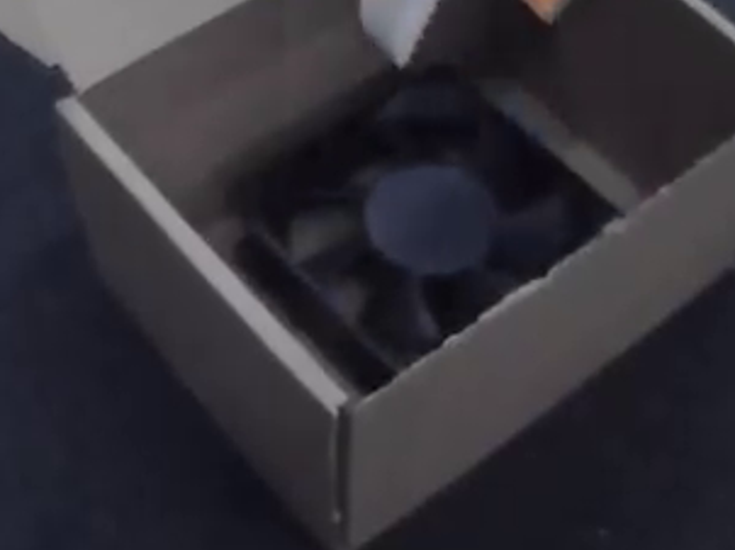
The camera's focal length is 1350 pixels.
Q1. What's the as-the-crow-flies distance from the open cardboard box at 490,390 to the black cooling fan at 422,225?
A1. 72 mm

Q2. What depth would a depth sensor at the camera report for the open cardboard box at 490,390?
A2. 359 mm

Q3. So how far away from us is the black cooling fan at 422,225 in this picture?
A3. 412 mm

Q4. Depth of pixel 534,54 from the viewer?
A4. 463 mm

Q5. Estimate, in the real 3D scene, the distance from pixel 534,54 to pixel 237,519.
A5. 193 mm

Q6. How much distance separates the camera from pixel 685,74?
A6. 402 mm

